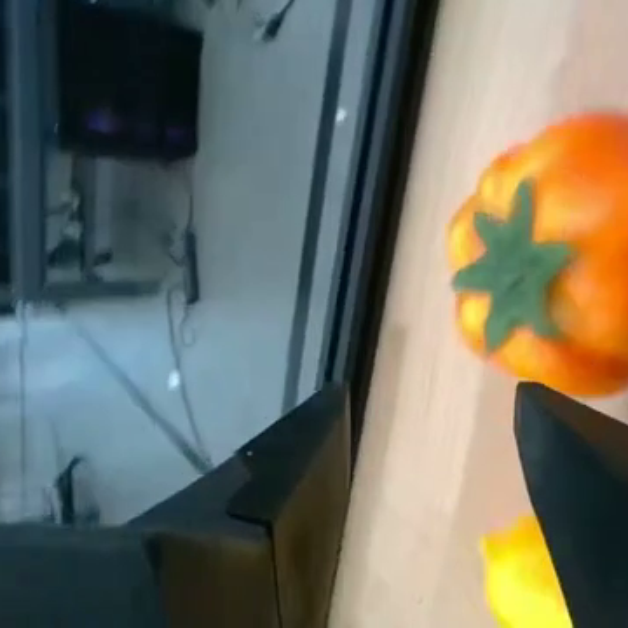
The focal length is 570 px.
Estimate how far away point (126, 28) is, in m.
1.896
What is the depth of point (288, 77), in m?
1.691
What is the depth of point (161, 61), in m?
1.993
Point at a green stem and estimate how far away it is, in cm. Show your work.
Location: (515, 271)
Endpoints: (482, 212), (549, 337)
Size in the image = sqrt((549 - 482)^2 + (337 - 212)^2) = 142 px
Real size ≈ 4.0 cm
Distance from the camera = focal length * real size / size in the image = 570 * 4.0 / 142 = 16.1 cm
